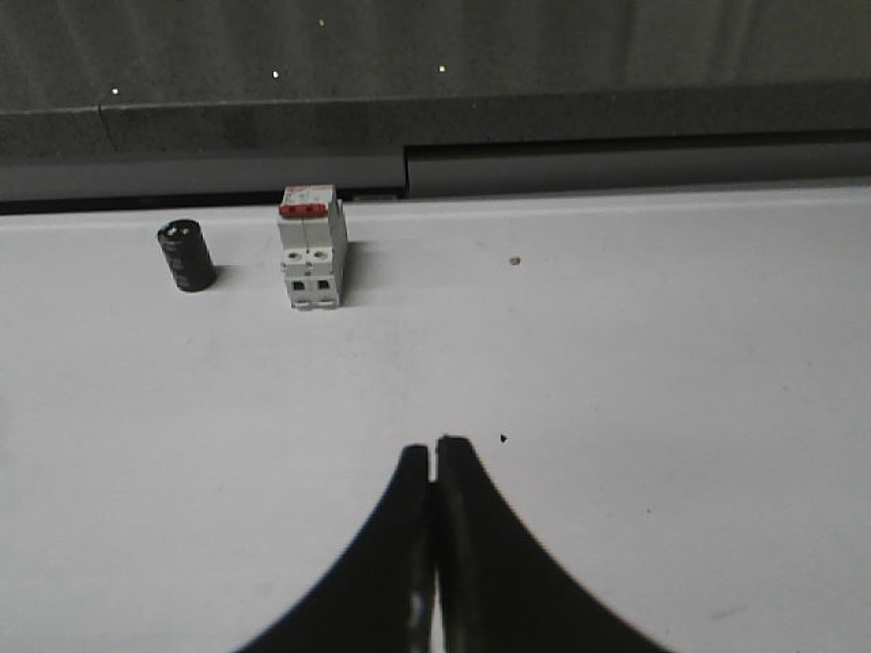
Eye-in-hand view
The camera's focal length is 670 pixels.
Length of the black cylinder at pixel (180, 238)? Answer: 2.1 inches
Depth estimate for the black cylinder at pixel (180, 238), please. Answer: 18.6 inches
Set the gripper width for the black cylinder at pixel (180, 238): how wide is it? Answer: 1.1 inches
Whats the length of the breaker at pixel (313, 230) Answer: 3.3 inches
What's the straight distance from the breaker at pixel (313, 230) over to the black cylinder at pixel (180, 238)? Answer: 3.9 inches
